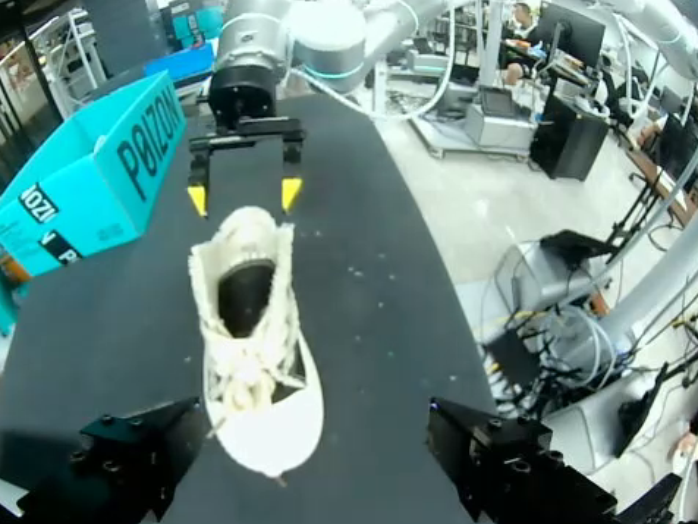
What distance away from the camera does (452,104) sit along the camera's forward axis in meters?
2.022

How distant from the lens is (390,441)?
22.8 centimetres

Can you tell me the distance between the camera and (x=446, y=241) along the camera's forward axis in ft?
4.441

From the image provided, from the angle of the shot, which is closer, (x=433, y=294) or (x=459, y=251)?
(x=433, y=294)

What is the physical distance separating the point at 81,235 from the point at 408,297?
463 mm

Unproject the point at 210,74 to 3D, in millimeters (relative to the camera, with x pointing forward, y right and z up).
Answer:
(1081, -569, 846)

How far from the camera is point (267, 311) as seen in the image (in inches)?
8.35

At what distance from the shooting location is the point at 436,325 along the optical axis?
0.298 metres

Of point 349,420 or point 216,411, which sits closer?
point 216,411

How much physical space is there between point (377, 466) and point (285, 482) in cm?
7.8

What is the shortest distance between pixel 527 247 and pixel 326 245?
858 millimetres

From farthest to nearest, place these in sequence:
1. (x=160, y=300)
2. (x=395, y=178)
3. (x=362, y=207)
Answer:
(x=395, y=178) → (x=362, y=207) → (x=160, y=300)

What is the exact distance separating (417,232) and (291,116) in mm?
401

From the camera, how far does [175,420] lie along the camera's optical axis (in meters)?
0.072

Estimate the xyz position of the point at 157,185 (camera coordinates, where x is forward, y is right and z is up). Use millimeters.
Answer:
(442, -317, 139)

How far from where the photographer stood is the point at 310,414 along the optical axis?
0.210m

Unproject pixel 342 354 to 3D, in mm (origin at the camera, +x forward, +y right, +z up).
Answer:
(279, -5, -85)

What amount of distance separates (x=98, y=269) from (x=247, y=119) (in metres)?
0.304

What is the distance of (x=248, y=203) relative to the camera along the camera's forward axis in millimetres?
414

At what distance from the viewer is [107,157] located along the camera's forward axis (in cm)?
29.5

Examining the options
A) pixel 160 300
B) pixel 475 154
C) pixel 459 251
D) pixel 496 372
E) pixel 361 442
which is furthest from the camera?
pixel 475 154

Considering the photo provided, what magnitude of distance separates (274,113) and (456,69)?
2287 millimetres

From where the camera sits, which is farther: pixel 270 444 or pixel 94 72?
pixel 94 72
